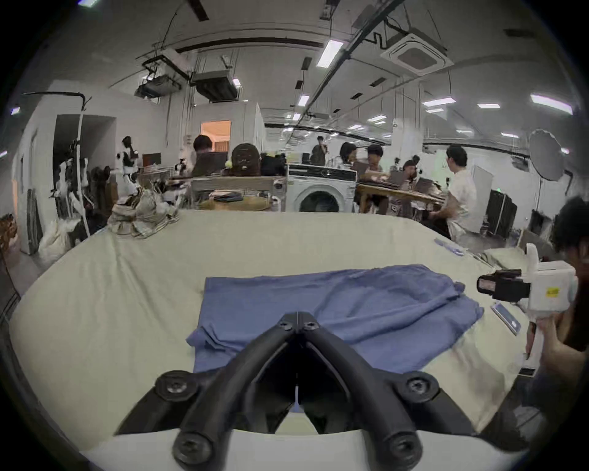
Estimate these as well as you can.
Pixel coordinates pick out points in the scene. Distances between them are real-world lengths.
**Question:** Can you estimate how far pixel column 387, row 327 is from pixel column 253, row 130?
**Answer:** That's roughly 651.1 cm.

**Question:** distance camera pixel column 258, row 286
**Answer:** 36.4 cm from the camera.

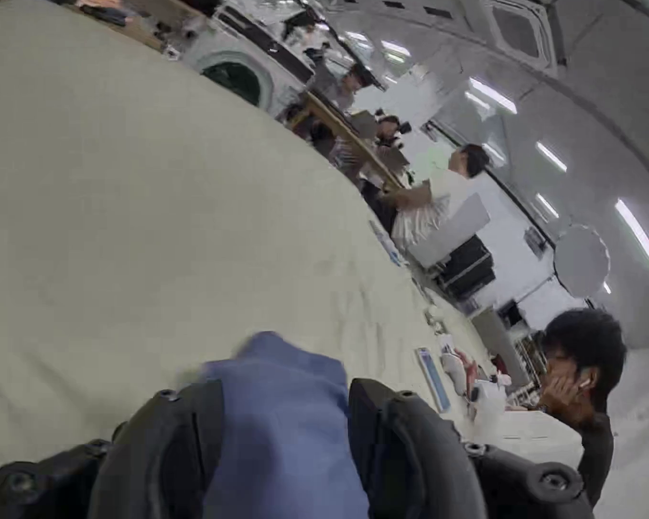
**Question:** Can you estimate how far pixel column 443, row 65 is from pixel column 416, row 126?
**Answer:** That's roughly 180.2 cm.

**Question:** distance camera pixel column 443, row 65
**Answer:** 530.0 cm from the camera.

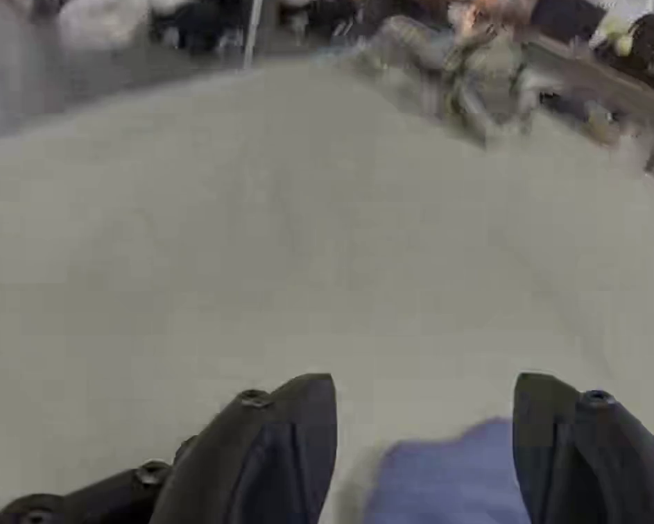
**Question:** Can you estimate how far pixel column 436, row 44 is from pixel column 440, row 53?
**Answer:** That's roughly 2.2 cm.

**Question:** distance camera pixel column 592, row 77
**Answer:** 101.3 cm from the camera.

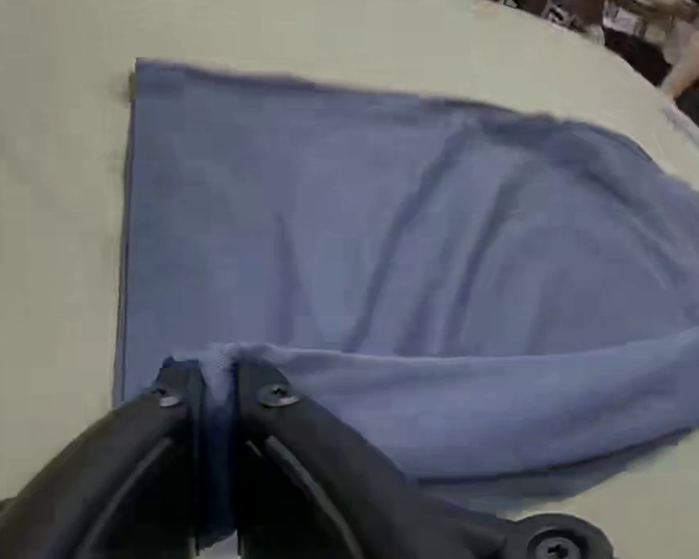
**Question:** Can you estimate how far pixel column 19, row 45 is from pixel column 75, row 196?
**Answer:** That's roughly 20.3 cm.

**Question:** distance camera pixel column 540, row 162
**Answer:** 40.9 cm from the camera.

